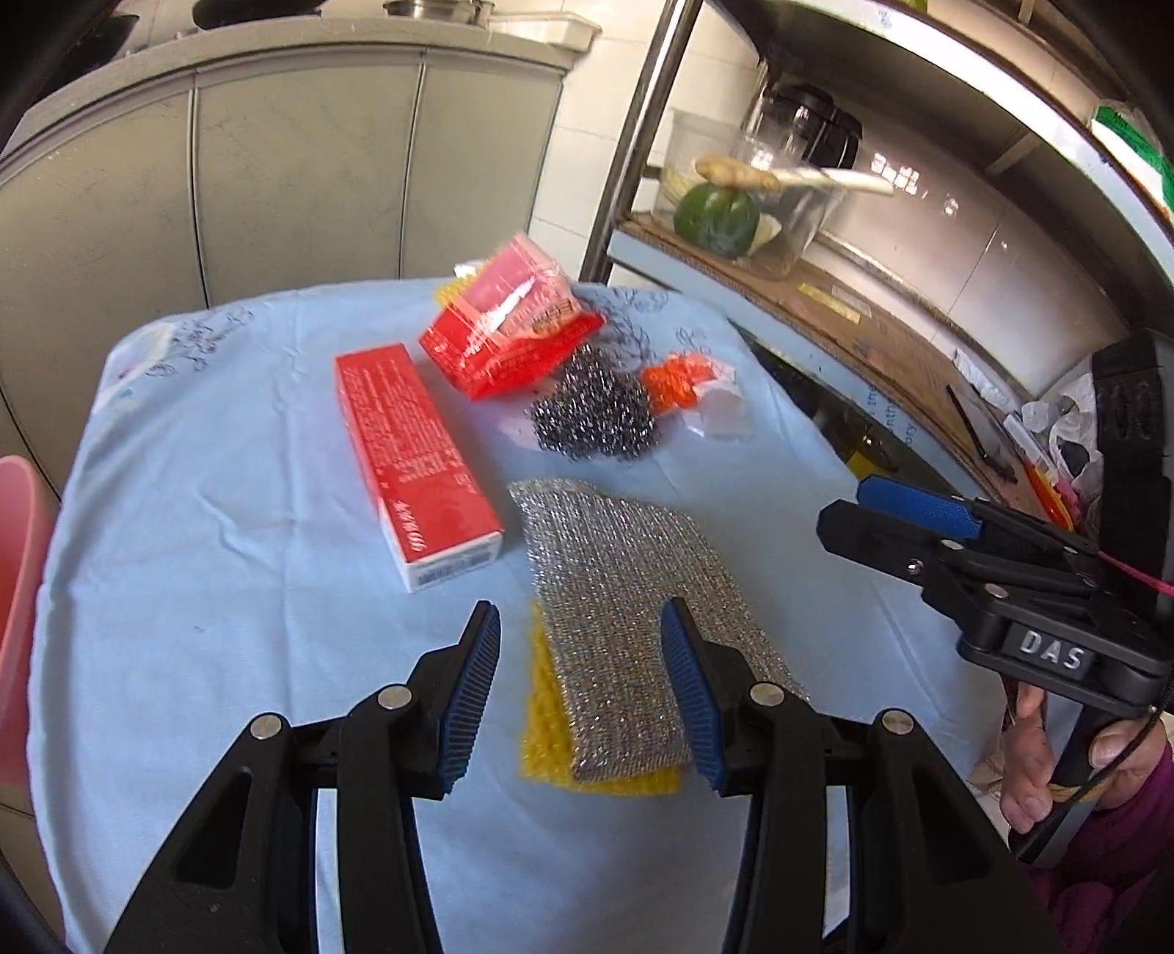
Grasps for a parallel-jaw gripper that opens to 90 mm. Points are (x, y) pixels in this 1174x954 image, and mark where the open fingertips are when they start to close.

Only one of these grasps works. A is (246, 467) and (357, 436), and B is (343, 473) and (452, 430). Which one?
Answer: B

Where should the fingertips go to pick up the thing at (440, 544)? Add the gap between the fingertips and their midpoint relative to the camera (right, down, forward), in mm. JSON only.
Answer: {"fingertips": [[339, 476], [462, 440]], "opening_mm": 64, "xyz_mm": [-88, -20, 204]}

